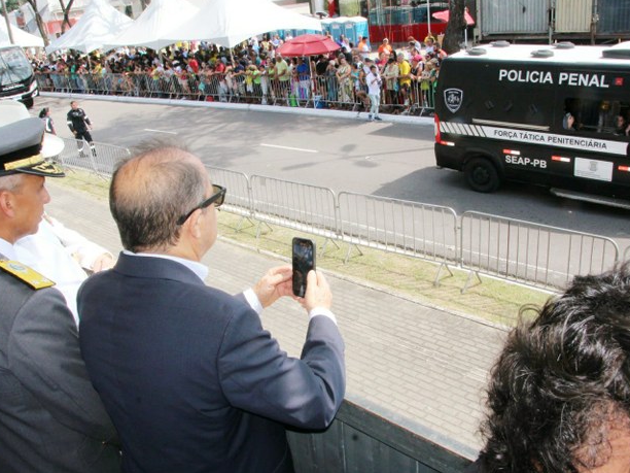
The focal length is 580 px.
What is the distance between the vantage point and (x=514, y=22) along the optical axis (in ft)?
53.3

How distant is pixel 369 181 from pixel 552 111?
3.64 metres

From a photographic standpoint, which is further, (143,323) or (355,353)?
(355,353)

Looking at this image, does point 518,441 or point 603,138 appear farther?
point 603,138

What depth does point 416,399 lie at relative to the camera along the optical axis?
533 centimetres

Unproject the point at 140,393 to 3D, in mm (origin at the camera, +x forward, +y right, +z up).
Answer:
(1840, -549, -492)

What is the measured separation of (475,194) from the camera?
10.3 meters

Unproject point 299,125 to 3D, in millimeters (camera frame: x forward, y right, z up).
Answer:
(17060, -469, 3268)

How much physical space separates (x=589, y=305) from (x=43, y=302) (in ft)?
5.98

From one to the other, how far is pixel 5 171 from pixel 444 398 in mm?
4153

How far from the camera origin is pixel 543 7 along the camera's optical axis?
15533 mm

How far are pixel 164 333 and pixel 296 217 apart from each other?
25.8ft

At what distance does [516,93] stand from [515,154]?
1.00 metres

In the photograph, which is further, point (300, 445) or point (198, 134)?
point (198, 134)

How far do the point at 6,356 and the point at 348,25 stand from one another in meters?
30.2

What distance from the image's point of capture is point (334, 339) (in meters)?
1.98

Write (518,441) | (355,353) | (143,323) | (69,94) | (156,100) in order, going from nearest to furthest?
(518,441), (143,323), (355,353), (156,100), (69,94)

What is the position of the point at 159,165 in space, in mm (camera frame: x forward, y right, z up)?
(1933, -518, 236)

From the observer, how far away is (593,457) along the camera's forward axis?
107 centimetres

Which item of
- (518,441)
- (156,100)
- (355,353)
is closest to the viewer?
(518,441)

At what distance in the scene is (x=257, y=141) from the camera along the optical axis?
51.6ft

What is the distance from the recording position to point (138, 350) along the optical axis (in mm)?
1816

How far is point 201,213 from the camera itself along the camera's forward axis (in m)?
1.99
